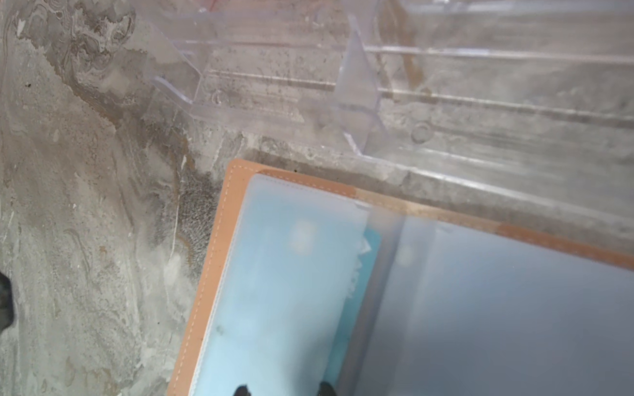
Give me the difference in range between pixel x=244, y=20 and pixel x=310, y=355, the first being farther.
a) 2.0 inches
b) 3.6 inches
-> a)
camera distance: pixel x=491, y=289 less than pixel x=21, y=357?
a) No
b) Yes
-> b)
Please report the distance between the lens and pixel x=442, y=104.
a) 2.5 inches
b) 4.5 inches
c) 1.4 inches
d) 0.8 inches
-> b)
Figure out whether pixel x=140, y=91 or pixel x=192, y=139 is nearer the camera.
a) pixel x=140, y=91
b) pixel x=192, y=139
-> b)
Using depth, how far is pixel x=442, y=104 from pixel x=310, y=355?
a) 3.6 inches
b) 7.5 inches
-> a)
